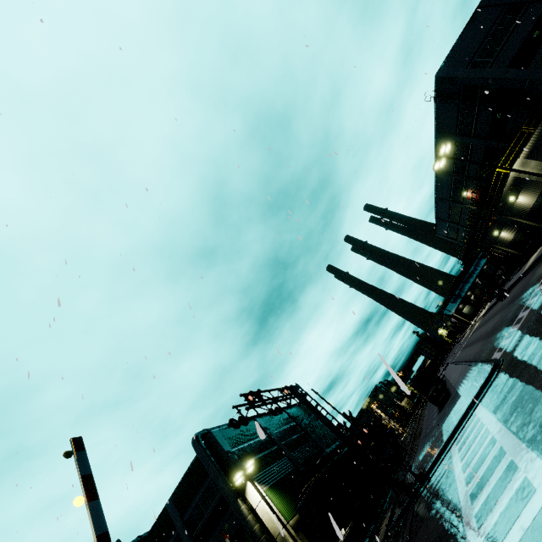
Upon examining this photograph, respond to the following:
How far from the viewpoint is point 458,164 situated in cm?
3691

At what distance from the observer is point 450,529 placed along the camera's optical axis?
824 centimetres

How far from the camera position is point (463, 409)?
1558 centimetres

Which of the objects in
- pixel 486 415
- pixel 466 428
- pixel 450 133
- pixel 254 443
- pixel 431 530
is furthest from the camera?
pixel 450 133

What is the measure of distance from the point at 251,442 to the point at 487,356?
945 inches

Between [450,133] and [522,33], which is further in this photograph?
[450,133]

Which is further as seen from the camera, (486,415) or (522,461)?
(486,415)

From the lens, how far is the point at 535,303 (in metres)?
16.0

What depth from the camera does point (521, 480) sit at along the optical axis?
20.4 feet

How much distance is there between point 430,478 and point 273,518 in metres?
14.4

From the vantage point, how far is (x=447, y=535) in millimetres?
8219

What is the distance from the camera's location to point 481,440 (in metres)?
10.5

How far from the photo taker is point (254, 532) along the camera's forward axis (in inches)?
838

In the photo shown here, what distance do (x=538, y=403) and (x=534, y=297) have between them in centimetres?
1338

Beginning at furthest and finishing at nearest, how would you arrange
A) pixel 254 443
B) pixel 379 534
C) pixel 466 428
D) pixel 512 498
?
pixel 254 443 → pixel 379 534 → pixel 466 428 → pixel 512 498

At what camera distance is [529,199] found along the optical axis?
23.8 metres

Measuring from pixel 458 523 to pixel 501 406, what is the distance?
4873mm

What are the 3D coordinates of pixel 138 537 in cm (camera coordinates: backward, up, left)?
(-2884, -2835, 1411)

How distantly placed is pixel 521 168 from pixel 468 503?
24109mm

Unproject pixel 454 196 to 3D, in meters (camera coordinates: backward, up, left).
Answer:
(-44.09, 12.06, -29.83)

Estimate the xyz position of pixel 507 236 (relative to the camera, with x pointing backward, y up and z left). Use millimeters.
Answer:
(-30875, 3908, -26967)

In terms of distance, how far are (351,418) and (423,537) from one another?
763 centimetres

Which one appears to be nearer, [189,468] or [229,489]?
[229,489]
